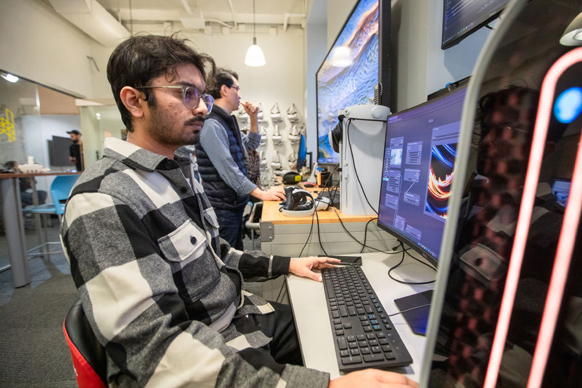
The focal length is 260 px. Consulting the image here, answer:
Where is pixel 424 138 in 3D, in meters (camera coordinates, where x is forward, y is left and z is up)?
(0.69, -0.36, 0.15)

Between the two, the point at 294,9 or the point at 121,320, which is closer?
the point at 121,320

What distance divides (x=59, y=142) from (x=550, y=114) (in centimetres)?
680

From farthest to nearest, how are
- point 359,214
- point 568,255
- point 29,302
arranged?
point 29,302 > point 359,214 > point 568,255

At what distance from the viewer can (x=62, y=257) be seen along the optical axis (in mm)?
2992

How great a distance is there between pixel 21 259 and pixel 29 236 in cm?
237

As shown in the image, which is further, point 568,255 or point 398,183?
point 398,183

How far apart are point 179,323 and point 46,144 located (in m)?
6.57

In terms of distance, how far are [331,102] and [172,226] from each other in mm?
1973

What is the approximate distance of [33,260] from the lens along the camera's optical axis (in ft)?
9.62

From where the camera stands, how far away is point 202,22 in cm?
461

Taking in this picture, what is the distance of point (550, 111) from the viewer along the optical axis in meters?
0.24

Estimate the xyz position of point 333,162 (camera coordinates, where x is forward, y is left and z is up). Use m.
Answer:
(2.01, -0.33, 0.24)

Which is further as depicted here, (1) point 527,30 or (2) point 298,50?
(2) point 298,50

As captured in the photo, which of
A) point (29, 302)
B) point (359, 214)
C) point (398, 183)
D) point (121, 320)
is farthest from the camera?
point (29, 302)

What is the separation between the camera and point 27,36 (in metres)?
3.71

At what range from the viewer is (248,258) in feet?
3.13

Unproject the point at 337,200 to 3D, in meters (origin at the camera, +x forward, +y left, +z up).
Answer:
(1.43, -0.26, -0.04)

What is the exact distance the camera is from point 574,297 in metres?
0.23

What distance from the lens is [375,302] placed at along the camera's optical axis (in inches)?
25.7

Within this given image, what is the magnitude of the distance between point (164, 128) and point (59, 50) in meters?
5.42

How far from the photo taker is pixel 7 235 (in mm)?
2221

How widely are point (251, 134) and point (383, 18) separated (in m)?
1.44
